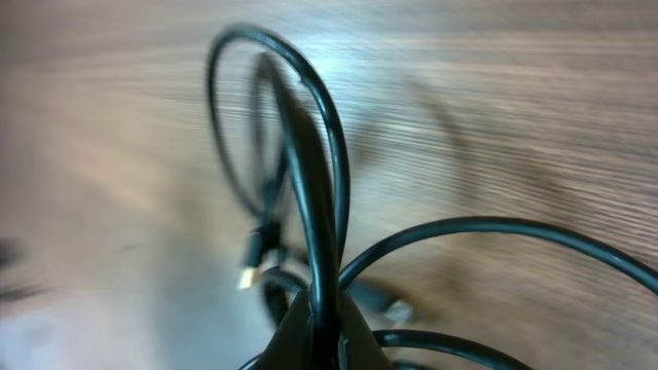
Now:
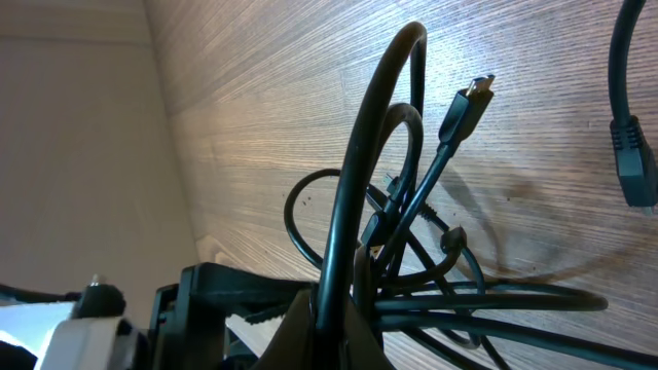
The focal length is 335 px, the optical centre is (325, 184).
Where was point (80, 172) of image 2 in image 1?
out of view
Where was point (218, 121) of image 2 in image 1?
[57, 102]
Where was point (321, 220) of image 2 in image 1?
[144, 278]
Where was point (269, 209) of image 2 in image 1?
[89, 237]
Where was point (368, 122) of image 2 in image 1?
moved
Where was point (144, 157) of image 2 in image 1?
out of view
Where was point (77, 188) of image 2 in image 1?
out of view
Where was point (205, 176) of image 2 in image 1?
[24, 161]
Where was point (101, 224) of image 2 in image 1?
out of view
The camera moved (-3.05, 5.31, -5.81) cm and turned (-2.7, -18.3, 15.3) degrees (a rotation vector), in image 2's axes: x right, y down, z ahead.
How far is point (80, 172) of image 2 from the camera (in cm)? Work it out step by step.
Match in image 1: out of view, so can't triangulate
Estimated depth ≈ 69.3 cm
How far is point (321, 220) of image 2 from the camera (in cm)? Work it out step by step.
Match in image 1: (144, 278)
Lens distortion: small
Corrected for the turn = (144, 278) rotated by (2.7, 18.3, -15.3) degrees = (291, 279)
Shift in y = 279 - 220 = 59 px
Pixels from centre = 279 - 184 = 95 px
Depth = (focal length · move down - pixels from centre · move ahead) / shift = (335 · 5.31 - 95 · (-5.81)) / 59 = (1778.85 - (-551.95)) / 59 = 2330.8 / 59 = 39.5 cm
